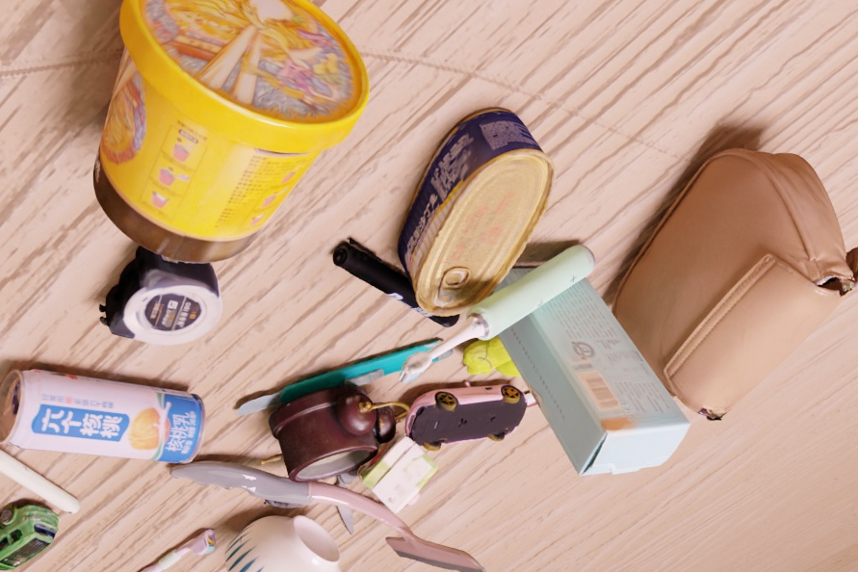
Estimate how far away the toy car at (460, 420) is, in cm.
79.7
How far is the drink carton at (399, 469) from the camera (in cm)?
75.3
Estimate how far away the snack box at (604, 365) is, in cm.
66.6
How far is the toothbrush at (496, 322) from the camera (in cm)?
62.6
